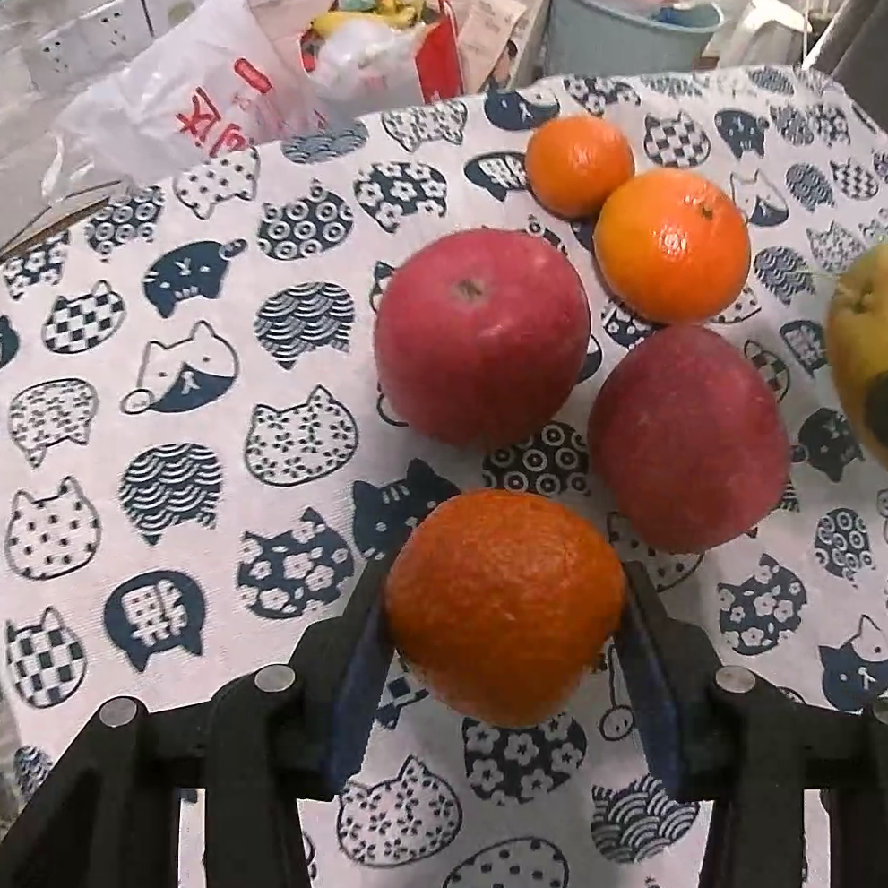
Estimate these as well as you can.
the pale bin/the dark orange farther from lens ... The pale bin.
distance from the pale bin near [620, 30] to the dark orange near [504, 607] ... 26.8 in.
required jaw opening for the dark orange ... 1.7 in.
